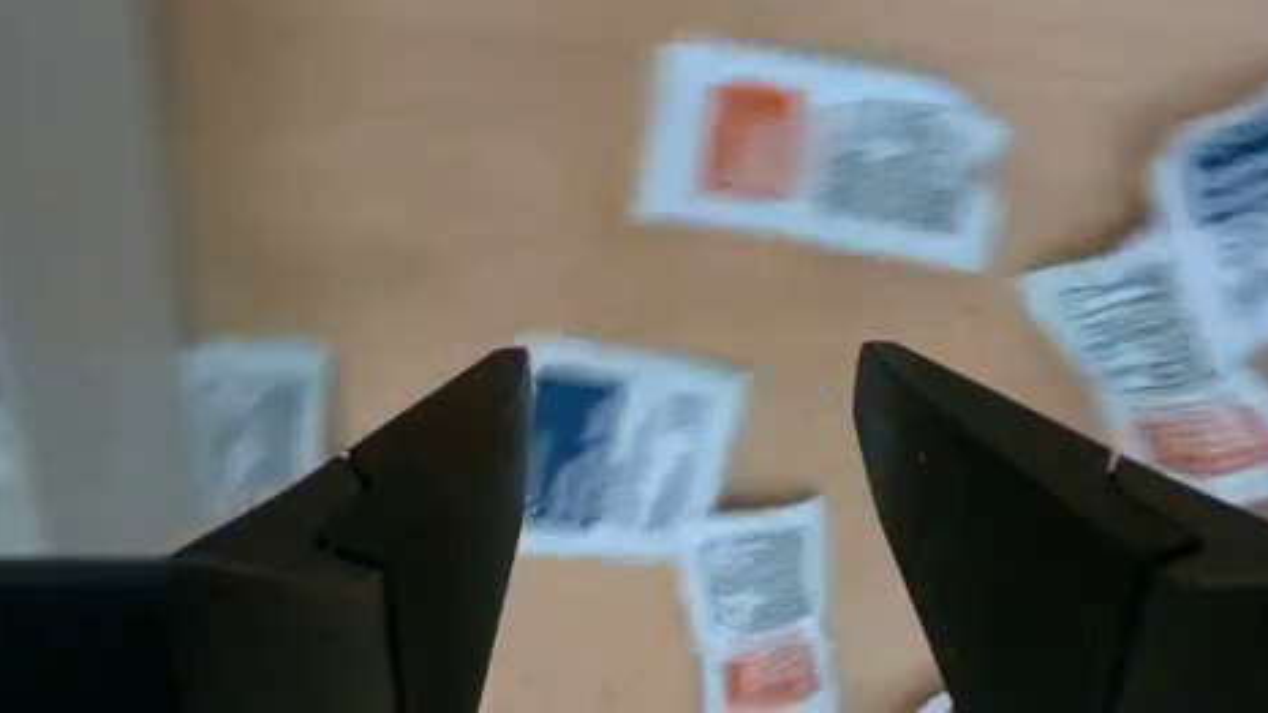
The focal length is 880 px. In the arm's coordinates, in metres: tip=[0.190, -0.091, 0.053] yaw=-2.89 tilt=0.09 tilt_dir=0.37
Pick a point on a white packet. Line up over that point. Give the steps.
White packet: pixel (823, 151)
Spot straight below the gripper: (691, 219)
Error right in the image ≈ 0.022 m
Error up in the image ≈ 0.013 m
Image right, in the arm's axes = (cos(yaw), sin(yaw)) = (cos(-2.89), sin(-2.89)) = (-0.969, -0.249)
Image up, in the arm's axes = (-sin(yaw), cos(yaw)) = (0.249, -0.969)
Move = error right · image right + error up · image up = 0.022 · (-0.969, -0.249) + 0.013 · (0.249, -0.969) = (-0.018, -0.018) m
Goal = tip + move = (0.190, -0.091) + (-0.018, -0.018) = (0.172, -0.109) m
Distance to move = √((-0.018)² + (-0.018)²) = 0.025 m
Already lined up (within 0.02 m)? 0.025 ≥ 0.02, so no
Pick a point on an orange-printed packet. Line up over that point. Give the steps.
Orange-printed packet: pixel (1195, 417)
Spot straight below the gripper: (691, 219)
Error right in the image ≈ 0.098 m
Error up in the image ≈ -0.038 m
Image right, in the arm's axes = (cos(yaw), sin(yaw)) = (cos(-2.89), sin(-2.89)) = (-0.969, -0.249)
Image up, in the arm's axes = (-sin(yaw), cos(yaw)) = (0.249, -0.969)
Move = error right · image right + error up · image up = 0.098 · (-0.969, -0.249) + (-0.038) · (0.249, -0.969) = (-0.104, 0.012) m
Goal = tip + move = (0.190, -0.091) + (-0.104, 0.012) = (0.086, -0.079) m
Distance to move = √((-0.104)² + 0.012²) = 0.105 m
Already lined up (within 0.02 m)? 0.105 ≥ 0.02, so no
